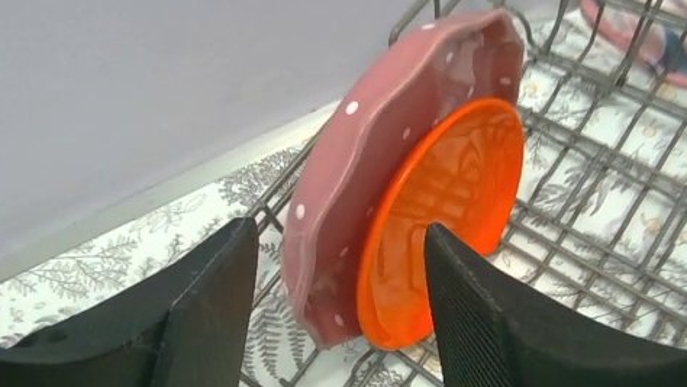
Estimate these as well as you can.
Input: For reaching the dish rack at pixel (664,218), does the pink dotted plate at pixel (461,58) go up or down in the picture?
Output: down
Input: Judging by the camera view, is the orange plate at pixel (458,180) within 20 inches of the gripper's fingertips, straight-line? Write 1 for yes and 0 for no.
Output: 1
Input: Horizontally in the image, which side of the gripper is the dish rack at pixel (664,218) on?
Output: right
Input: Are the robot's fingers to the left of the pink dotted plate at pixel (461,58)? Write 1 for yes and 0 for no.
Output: 1
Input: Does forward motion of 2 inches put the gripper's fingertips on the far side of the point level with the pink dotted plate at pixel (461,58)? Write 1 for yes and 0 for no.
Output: 0
